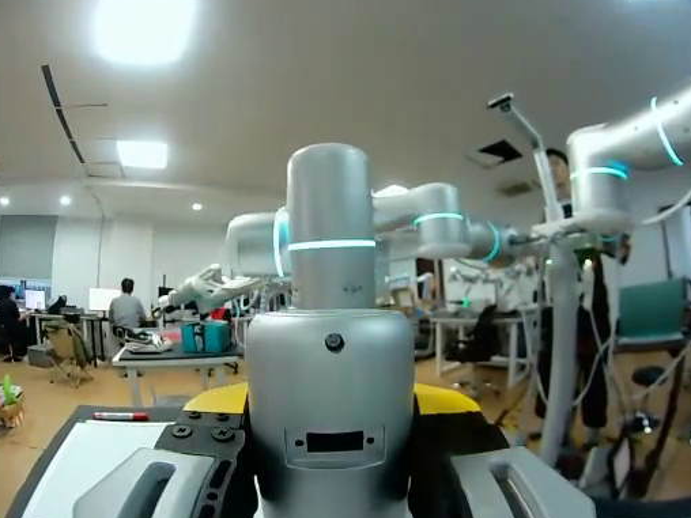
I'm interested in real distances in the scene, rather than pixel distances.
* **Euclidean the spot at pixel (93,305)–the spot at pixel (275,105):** 3.89 meters
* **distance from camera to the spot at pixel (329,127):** 2.57 meters
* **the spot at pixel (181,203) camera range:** 3.84 meters
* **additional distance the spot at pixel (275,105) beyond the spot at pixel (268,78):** 0.35 meters
